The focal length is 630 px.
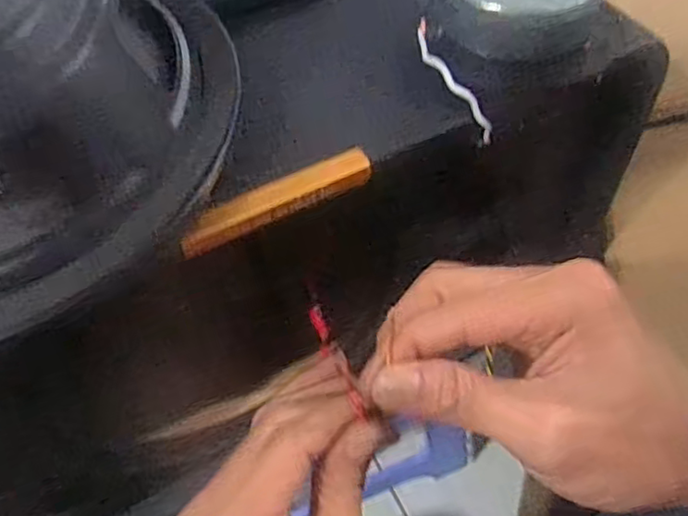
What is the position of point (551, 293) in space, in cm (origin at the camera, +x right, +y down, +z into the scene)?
(6.9, 1.2, 20.8)

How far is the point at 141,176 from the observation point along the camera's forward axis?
0.23 meters

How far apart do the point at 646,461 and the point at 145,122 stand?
206mm

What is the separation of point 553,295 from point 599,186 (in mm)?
208

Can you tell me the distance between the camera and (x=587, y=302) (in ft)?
0.67

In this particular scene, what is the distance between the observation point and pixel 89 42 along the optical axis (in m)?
0.22

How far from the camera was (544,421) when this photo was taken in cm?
19.8

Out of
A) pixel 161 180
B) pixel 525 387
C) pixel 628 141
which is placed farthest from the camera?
pixel 628 141

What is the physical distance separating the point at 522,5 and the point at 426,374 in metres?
0.16

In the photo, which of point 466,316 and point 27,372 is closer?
point 466,316

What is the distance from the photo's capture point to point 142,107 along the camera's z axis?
227 millimetres

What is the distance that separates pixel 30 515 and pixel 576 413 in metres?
0.32

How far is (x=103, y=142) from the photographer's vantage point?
0.22 metres

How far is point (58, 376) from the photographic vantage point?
1.241ft

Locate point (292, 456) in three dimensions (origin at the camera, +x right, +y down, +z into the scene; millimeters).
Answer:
(-17, 67, 213)

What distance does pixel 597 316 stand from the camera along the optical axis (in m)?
0.20

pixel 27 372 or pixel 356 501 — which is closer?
pixel 356 501

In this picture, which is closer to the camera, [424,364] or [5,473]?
[424,364]

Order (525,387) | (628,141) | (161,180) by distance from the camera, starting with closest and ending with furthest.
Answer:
(525,387) → (161,180) → (628,141)

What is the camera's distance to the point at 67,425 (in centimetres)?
38.1

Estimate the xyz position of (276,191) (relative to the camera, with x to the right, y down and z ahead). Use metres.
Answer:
(-0.027, -0.026, 0.250)

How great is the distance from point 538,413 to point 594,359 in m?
0.03

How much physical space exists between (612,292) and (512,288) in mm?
32
